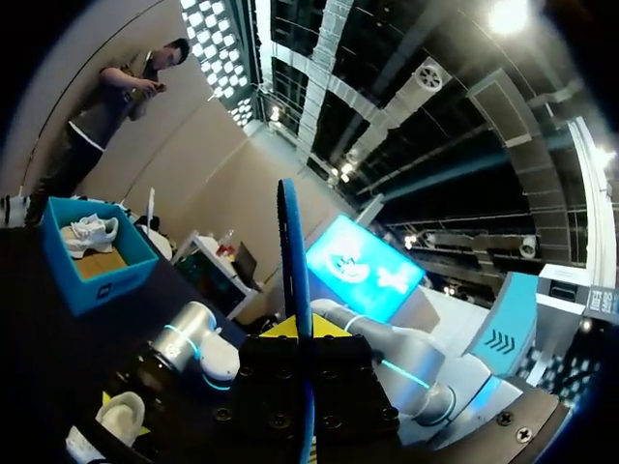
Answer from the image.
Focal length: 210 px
depth from camera for point (385, 174)
(Unit: metres) Return JSON.
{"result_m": 5.57}
Need to know the nearer one: point (418, 167) or point (238, 211). Return JSON.
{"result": "point (238, 211)"}
Depth to point (348, 134), please. (Unit: metres) Return JSON.
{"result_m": 5.13}
What depth does the camera see point (456, 139) at? (Unit: metres) Return JSON.
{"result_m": 3.04}
Work out how far point (463, 237) is from the camera's viewpoint. (Unit: metres) Return JSON.
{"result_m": 4.90}
From where this photo was taken, how far away is point (227, 204)? (Unit: metres) Return JSON.
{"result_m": 2.32}
What's the distance between point (227, 204) and point (348, 134)? (Unit: metres) Return JSON.
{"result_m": 4.29}
